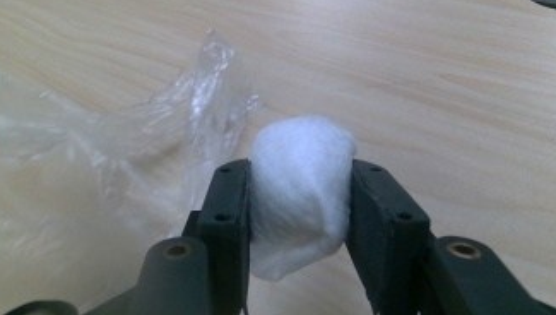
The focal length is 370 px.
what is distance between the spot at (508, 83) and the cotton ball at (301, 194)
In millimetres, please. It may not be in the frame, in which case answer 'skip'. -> 154
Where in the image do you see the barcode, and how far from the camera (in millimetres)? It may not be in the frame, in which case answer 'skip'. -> skip
